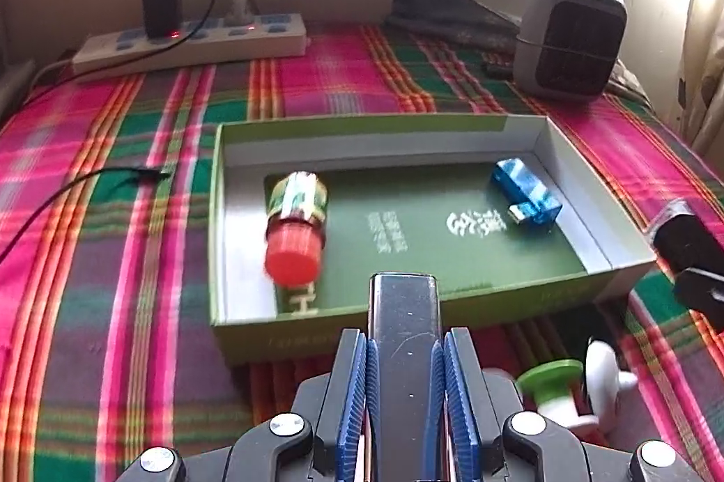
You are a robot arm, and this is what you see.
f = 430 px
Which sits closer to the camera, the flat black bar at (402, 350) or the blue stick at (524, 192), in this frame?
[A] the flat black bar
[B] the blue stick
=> A
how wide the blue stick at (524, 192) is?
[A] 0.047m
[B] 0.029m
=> B
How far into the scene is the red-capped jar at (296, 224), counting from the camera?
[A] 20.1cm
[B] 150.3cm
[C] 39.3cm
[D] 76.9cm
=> A
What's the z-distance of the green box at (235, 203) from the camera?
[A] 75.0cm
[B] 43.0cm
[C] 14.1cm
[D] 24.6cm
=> D
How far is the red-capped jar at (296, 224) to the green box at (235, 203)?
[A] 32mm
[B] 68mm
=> B
